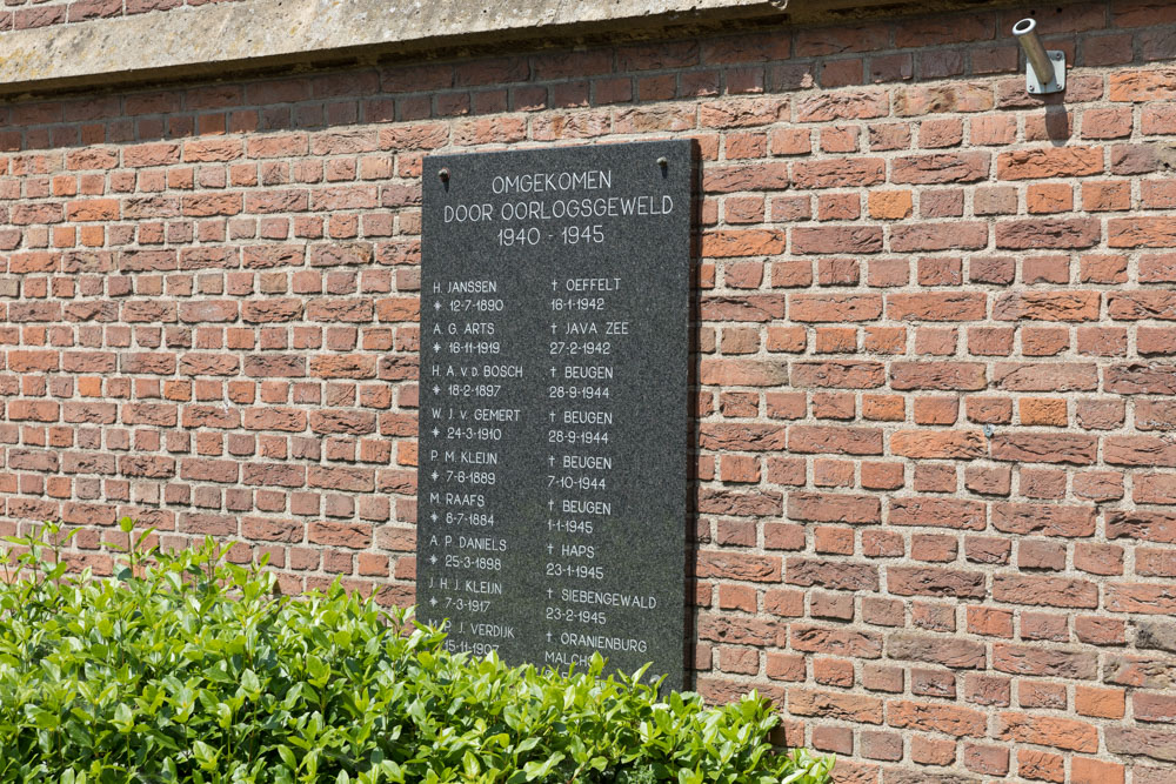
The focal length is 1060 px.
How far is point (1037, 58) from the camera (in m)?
2.914
